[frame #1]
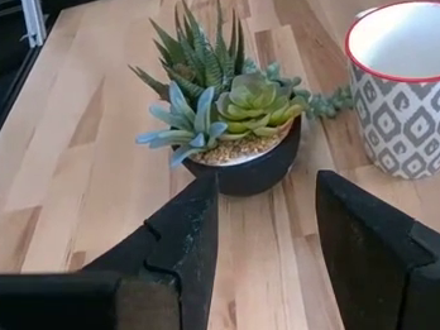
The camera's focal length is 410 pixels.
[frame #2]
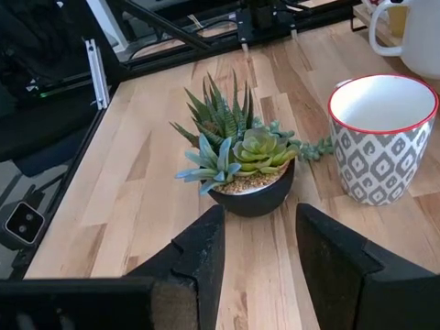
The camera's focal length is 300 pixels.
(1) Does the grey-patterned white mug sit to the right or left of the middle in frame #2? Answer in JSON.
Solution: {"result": "right"}
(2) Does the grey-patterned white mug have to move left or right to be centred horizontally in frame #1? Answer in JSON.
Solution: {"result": "left"}
